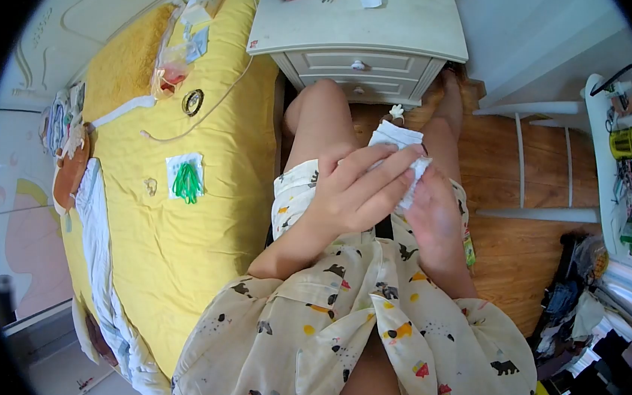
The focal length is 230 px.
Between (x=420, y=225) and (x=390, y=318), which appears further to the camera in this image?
(x=420, y=225)

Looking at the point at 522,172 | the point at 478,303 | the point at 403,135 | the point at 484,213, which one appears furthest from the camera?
the point at 484,213

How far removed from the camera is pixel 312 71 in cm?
63.7

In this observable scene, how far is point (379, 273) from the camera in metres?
0.263

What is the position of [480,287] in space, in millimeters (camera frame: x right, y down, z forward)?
(767, 422, 819)

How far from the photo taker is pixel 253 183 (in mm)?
625

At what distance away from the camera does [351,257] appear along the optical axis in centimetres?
31.7

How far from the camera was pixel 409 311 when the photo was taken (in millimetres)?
233

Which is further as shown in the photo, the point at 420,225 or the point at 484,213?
the point at 484,213

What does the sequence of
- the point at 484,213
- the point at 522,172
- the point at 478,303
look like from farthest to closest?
the point at 484,213 → the point at 522,172 → the point at 478,303

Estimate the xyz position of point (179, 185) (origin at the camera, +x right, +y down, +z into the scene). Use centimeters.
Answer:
(-35.8, -3.4, 52.5)

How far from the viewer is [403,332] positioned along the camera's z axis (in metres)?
0.182

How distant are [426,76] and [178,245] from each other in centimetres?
86.8

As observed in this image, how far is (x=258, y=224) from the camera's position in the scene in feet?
2.101

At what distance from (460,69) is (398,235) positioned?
2.897 feet

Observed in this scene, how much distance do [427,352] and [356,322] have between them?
81mm

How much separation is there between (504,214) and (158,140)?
1.366 metres

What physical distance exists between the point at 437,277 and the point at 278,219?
335 mm

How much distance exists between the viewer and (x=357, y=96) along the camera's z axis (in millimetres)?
753

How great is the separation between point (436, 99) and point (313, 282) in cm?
97.2

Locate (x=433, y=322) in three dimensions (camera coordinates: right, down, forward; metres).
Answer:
(0.130, 0.139, 0.204)

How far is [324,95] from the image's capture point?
51.3 centimetres
